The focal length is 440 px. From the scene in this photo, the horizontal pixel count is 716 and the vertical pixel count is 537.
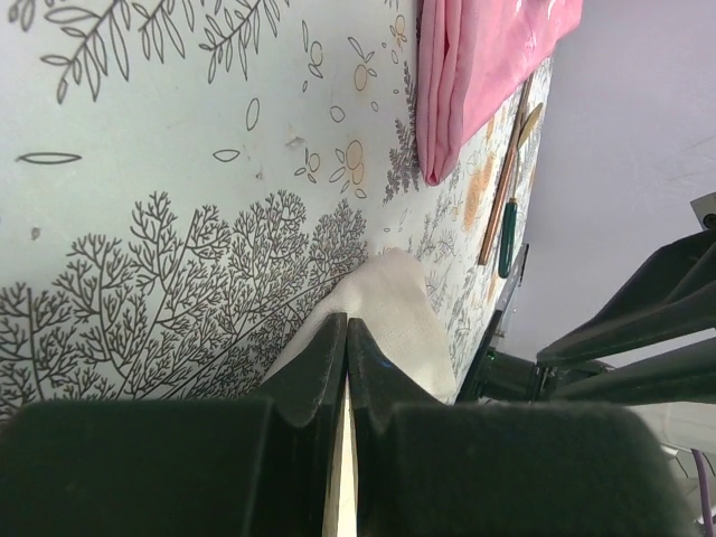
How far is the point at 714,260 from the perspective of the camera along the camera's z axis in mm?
139

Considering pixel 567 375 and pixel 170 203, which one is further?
pixel 567 375

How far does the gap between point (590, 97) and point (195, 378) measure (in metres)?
0.664

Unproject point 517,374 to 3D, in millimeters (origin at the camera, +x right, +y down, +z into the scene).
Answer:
(208, 126, 541)

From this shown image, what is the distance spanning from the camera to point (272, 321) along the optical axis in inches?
4.96

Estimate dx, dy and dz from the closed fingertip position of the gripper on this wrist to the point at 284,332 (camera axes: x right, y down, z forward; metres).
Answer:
(-0.018, 0.000, -0.016)

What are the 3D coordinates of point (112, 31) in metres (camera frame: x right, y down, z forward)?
(-0.037, -0.038, 0.068)

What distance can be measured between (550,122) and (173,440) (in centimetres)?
71.1

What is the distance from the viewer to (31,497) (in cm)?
3.0

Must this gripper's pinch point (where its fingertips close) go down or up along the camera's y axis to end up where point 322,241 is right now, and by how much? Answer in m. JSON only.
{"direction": "up", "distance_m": 0.028}

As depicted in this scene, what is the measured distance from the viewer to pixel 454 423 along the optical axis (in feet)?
0.107

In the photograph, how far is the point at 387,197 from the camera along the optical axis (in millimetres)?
180

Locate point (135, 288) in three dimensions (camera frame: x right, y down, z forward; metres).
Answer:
(-0.040, 0.003, 0.083)

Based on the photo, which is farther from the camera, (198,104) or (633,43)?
(633,43)

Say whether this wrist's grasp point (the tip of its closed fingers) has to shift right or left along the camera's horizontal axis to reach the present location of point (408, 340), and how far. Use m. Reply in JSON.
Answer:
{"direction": "right", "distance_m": 0.026}

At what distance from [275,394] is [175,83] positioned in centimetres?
6.0

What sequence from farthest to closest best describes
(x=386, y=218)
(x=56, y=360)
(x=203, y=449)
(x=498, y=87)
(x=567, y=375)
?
(x=567, y=375), (x=498, y=87), (x=386, y=218), (x=56, y=360), (x=203, y=449)

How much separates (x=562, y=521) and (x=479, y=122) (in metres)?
0.257

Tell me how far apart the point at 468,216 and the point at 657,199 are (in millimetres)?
464

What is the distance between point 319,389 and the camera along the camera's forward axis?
0.277 feet

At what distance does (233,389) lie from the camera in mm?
117

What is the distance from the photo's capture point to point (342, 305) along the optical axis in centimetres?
15.2

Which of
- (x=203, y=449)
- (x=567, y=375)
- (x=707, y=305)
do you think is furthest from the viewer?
(x=567, y=375)

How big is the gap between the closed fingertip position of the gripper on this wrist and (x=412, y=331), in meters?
0.045

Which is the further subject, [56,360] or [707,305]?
[707,305]

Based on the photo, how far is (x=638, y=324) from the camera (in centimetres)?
12.5

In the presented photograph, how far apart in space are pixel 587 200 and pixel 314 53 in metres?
0.666
